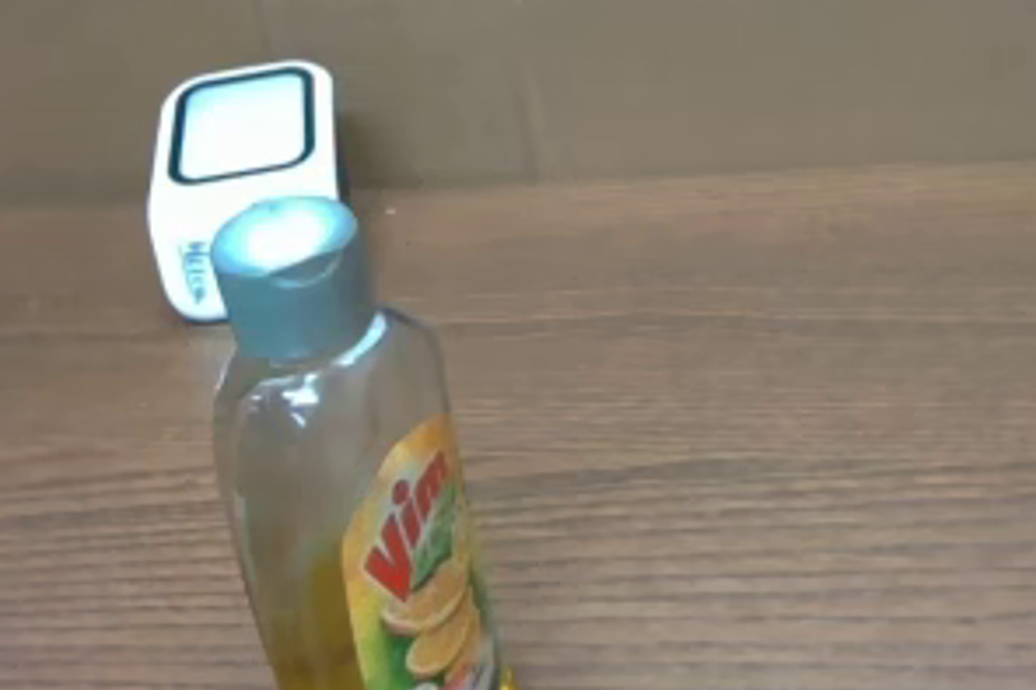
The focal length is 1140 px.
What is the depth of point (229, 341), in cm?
53.1
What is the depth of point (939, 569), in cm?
34.5
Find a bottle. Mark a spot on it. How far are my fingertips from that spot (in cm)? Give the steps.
Where the fingertips would meet: pixel (565, 643), depth ≈ 9.5 cm
Bottle: pixel (334, 425), depth ≈ 24.0 cm
Ahead = object depth - fingertip depth = 24.0 - 9.5 = 14.5 cm
Right of the fingertips ≈ -4.9 cm
Down from the fingertips ≈ 0.7 cm
Distance = sqrt(ahead^2 + right^2 + down^2) = sqrt(14.5^2 + (-4.9)^2 + 0.7^2) = 15.3 cm
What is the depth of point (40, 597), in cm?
38.7
